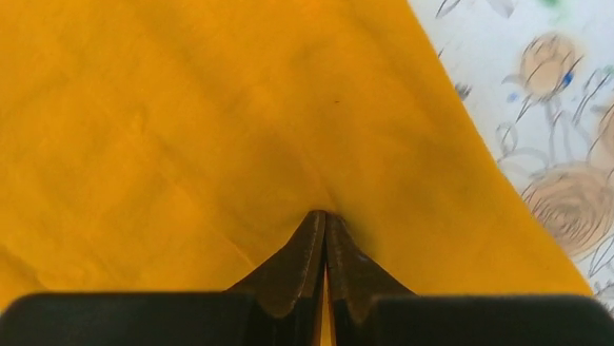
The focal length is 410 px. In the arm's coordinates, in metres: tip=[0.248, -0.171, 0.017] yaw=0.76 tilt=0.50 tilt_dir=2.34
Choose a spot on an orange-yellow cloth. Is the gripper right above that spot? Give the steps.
Orange-yellow cloth: pixel (216, 78)
Going straight down, the gripper lands at: (325, 214)
Offset right in the picture: about -0.037 m
Offset up in the picture: about 0.050 m
Picture right, in the arm's axes = (cos(yaw), sin(yaw)) = (cos(0.76), sin(0.76)) = (0.725, 0.689)
Picture up, in the arm's axes = (-sin(yaw), cos(yaw)) = (-0.689, 0.725)
Move = offset right * picture right + offset up * picture up = -0.037 * (0.725, 0.689) + 0.050 * (-0.689, 0.725) = (-0.061, 0.011) m
Goal = tip + move = (0.248, -0.171) + (-0.061, 0.011) = (0.187, -0.160) m
Length of the move = sqrt((-0.061)^2 + 0.011^2) = 0.062 m
Lined up (within 0.02 m)? 0.062 >= 0.02, so no
